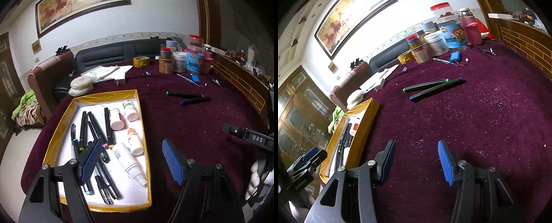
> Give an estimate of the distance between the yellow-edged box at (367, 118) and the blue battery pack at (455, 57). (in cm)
35.5 cm
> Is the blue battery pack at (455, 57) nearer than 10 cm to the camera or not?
no
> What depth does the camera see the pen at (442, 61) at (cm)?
34.8 cm
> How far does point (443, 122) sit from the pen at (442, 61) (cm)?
27.0 cm
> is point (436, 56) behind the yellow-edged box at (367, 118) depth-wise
yes
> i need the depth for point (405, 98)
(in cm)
31.5 cm
